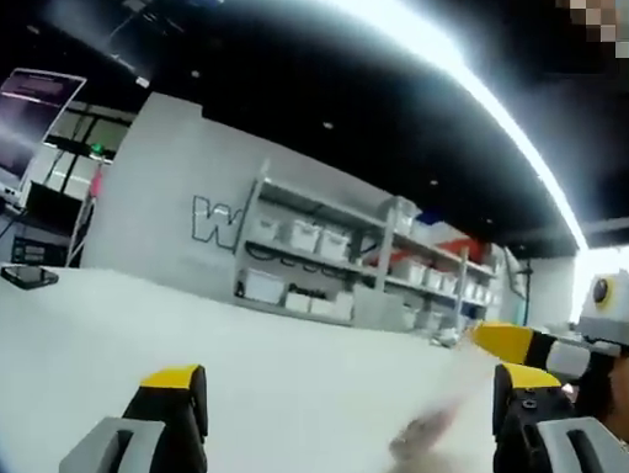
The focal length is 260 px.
- Is the spot at (478, 253) more remote from the camera than the spot at (540, 354)? Yes or no?
- yes
- The spot at (281, 293) is how far from the camera? Answer in a sentence.
- The camera depth at the spot at (281, 293) is 3.19m.
- Of the spot at (544, 319) and the spot at (339, 249), which one is farther from the camera? Answer in a sentence.
- Of the spot at (339, 249) and the spot at (544, 319), the one with the larger depth is the spot at (544, 319).
- Could you check if the spot at (328, 243) is closer to the camera than 5.9m? Yes or no?
- yes
